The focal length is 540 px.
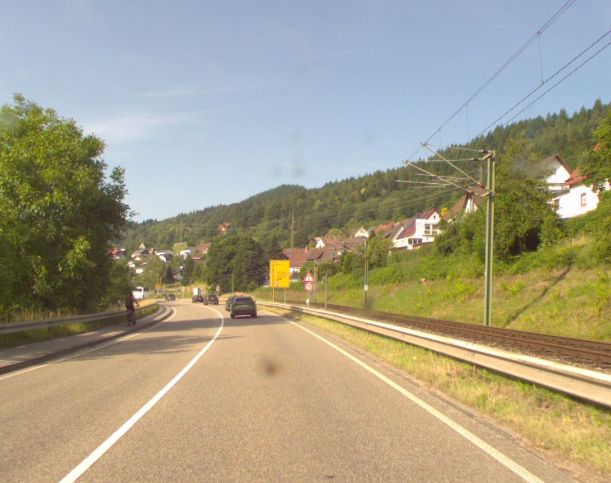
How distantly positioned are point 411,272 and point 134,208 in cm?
3610

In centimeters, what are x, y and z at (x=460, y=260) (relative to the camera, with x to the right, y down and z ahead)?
(1278, 177, 4707)

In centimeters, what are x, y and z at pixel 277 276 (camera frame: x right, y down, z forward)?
(-306, 361, 5477)

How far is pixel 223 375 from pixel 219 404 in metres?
2.70

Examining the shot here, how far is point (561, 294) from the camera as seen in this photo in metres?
25.0

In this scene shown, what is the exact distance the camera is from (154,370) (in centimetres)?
1061

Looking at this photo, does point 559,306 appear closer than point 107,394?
No

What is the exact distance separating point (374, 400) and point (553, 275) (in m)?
24.4

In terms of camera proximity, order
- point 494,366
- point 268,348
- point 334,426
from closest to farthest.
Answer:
point 334,426 → point 494,366 → point 268,348

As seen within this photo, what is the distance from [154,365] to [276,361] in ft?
8.91

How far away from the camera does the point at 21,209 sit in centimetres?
2497

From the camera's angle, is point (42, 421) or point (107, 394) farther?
point (107, 394)

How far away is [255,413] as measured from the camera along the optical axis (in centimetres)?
656

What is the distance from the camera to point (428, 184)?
25530 millimetres

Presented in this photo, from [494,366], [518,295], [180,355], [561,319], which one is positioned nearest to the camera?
[494,366]

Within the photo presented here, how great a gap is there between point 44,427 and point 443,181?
870 inches

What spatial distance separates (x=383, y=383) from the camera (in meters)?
8.70

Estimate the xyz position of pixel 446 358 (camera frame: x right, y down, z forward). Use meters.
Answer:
(2.38, 2.01, 9.42)

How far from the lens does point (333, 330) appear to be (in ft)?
64.2

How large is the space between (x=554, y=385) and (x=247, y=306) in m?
30.2

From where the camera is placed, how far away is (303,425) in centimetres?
600

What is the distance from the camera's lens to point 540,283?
1128 inches

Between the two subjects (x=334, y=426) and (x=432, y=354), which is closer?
(x=334, y=426)
